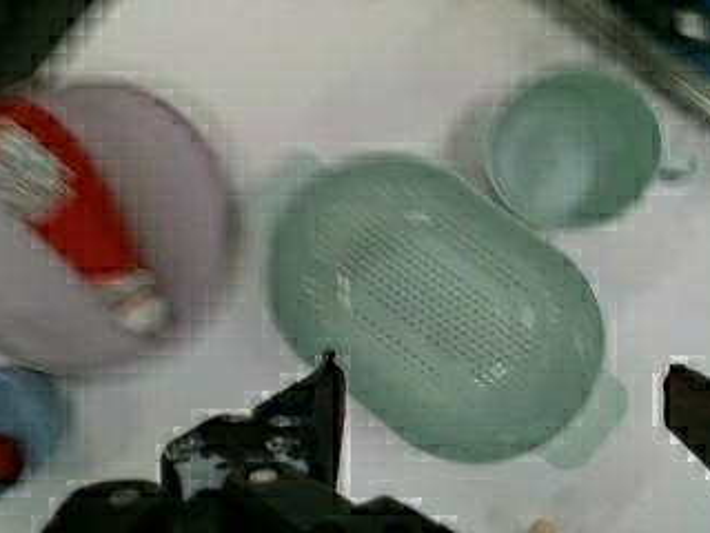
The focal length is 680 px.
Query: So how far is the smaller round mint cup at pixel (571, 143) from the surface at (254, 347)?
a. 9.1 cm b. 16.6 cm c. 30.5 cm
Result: c
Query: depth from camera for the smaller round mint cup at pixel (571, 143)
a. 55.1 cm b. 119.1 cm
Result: a
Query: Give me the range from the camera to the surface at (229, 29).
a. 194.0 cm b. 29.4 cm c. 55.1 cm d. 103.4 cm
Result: c
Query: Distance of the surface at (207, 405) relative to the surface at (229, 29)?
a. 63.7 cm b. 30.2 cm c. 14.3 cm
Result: b
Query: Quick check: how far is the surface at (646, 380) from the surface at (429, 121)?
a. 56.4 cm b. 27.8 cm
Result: b
